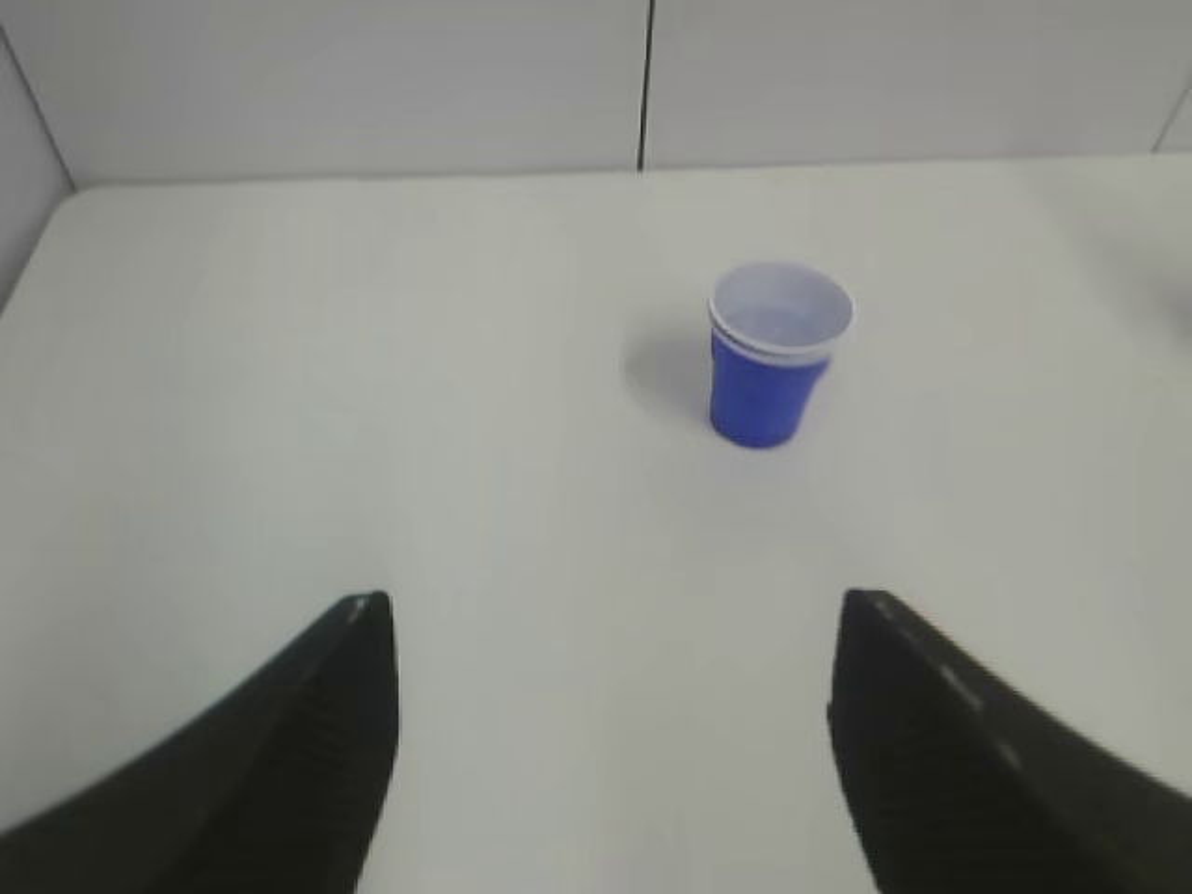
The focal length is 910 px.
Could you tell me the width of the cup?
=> 5.7 centimetres
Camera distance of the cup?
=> 47.0 centimetres
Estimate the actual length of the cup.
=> 9.4 centimetres
